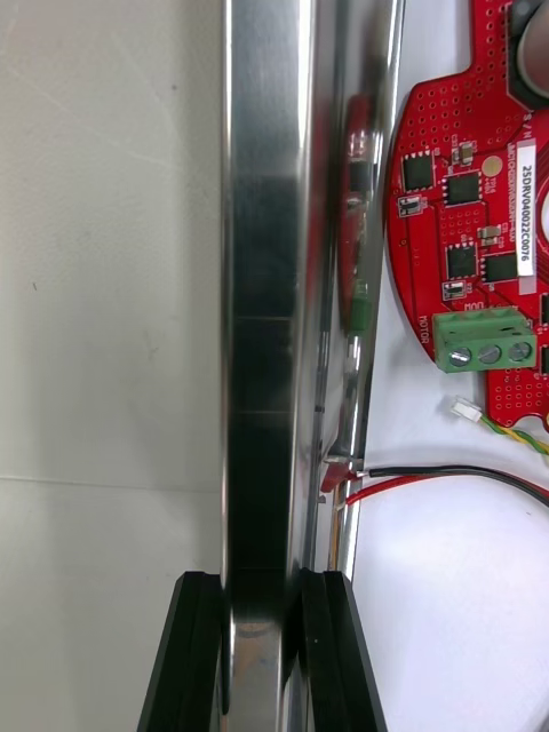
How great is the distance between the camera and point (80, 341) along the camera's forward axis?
0.327 feet

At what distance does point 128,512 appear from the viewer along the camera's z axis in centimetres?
11.3

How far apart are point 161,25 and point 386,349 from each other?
0.247 ft

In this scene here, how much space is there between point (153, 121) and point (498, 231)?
0.226 ft

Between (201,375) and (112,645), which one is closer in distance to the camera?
(201,375)

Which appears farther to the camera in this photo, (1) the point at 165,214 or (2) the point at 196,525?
(2) the point at 196,525

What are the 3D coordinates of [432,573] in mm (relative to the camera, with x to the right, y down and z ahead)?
(44, 54, 116)

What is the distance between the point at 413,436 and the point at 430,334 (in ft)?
0.08

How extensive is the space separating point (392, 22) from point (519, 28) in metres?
0.02

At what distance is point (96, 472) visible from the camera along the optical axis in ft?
0.36

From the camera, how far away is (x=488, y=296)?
0.292ft

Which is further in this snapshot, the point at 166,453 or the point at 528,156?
the point at 166,453

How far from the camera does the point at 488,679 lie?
5.06 inches

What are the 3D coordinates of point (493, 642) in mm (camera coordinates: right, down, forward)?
(63, 77, 124)

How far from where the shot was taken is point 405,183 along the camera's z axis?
0.09 m

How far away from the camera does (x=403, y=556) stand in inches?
4.51

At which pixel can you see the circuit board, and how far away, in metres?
[468,230], 0.086 metres

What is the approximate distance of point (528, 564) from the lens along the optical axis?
11.5 centimetres
